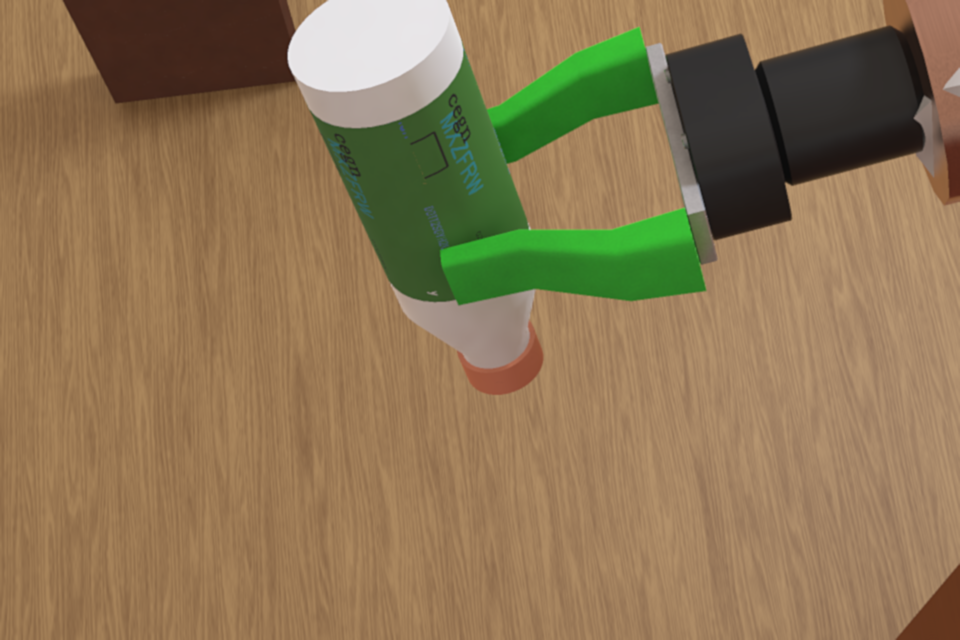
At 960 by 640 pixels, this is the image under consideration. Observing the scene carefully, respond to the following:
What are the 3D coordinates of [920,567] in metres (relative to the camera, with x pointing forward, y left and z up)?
(1.633, -0.408, -0.229)

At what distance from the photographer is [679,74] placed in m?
0.581

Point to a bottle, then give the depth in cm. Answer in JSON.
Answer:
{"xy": [419, 167], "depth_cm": 55.4}

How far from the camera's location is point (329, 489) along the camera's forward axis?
5.548 ft

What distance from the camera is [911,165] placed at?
5.847ft

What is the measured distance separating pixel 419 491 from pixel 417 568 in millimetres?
75

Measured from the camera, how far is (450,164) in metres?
0.559

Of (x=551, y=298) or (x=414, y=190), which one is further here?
(x=551, y=298)

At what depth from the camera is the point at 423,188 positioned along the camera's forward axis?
56.1 centimetres

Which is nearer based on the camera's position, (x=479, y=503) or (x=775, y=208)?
(x=775, y=208)

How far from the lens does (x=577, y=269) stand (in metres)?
0.564

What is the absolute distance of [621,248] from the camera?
553mm

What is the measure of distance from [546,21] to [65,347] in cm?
60.3

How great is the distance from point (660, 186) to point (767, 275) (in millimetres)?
143

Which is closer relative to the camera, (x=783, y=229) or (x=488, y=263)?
(x=488, y=263)

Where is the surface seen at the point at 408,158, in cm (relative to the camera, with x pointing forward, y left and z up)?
(55.1, 2.2, 5.0)

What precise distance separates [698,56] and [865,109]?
0.192 ft

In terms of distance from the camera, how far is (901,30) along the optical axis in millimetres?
578
